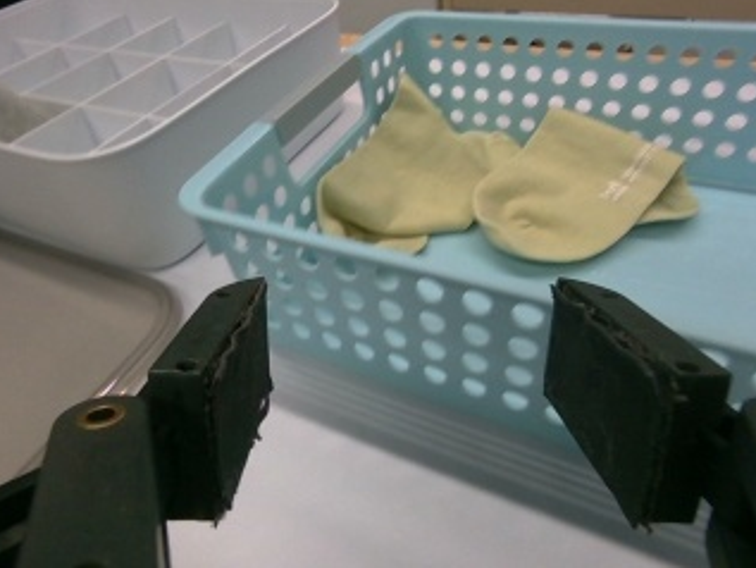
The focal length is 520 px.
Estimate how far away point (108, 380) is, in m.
0.235
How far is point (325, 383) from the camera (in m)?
0.224
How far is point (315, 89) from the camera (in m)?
0.247
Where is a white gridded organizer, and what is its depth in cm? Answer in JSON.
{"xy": [165, 68], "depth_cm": 38.4}
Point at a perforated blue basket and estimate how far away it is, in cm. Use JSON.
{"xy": [745, 96], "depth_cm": 25.5}
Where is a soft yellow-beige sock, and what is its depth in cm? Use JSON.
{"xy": [564, 199], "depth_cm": 27.3}
